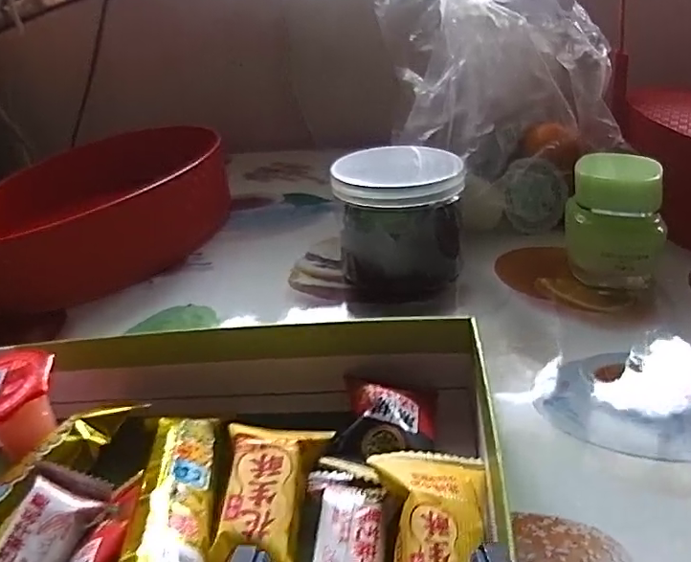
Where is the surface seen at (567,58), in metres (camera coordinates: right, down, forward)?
(0.138, -0.149, 0.344)

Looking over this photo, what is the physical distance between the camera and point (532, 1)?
0.341 m

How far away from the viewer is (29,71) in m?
0.568

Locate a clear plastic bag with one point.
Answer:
(487,34)

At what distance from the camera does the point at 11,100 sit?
58.1 centimetres

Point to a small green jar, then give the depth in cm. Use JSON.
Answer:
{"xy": [616, 216], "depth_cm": 27.9}

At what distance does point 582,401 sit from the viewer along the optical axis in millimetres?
224

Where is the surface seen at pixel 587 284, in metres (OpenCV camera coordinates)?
(0.130, -0.002, 0.303)

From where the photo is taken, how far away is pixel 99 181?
50.2 cm

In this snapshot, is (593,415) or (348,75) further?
(348,75)

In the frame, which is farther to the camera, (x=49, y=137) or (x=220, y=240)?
(x=49, y=137)

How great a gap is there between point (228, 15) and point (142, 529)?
1.644 feet

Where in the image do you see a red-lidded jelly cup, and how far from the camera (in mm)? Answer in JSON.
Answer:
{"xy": [9, 393], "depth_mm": 201}

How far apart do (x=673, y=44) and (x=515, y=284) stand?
33.3 centimetres

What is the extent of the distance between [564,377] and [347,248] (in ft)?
0.446

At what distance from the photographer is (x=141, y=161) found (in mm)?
499

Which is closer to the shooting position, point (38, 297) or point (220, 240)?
point (38, 297)

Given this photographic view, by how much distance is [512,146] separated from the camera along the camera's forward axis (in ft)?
1.173

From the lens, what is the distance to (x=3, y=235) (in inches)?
17.65

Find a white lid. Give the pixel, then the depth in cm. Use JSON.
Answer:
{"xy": [397, 172], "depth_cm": 30.1}

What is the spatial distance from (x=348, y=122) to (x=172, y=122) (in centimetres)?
18.3
